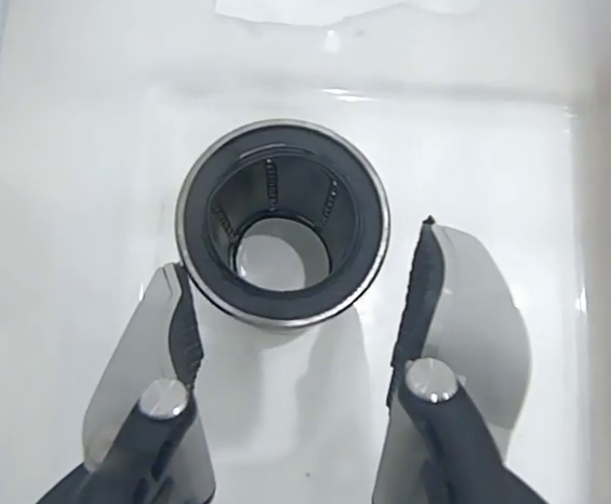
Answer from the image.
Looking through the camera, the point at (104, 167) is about 0.193 meters away.
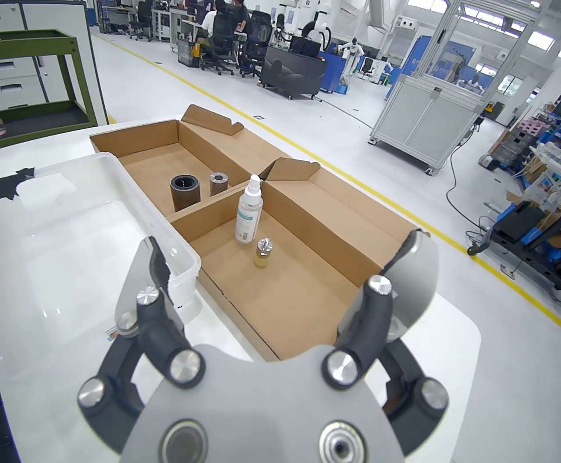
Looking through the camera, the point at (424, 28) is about 5.052 meters away.
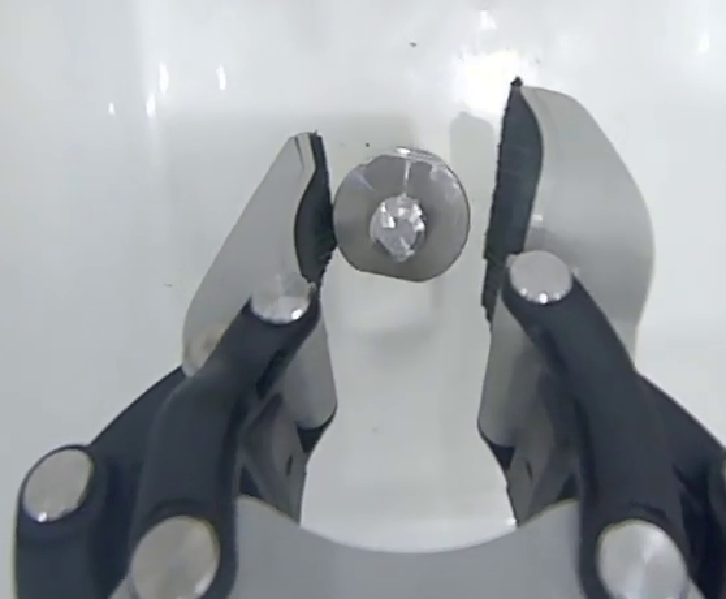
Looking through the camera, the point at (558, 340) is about 0.083 meters away.
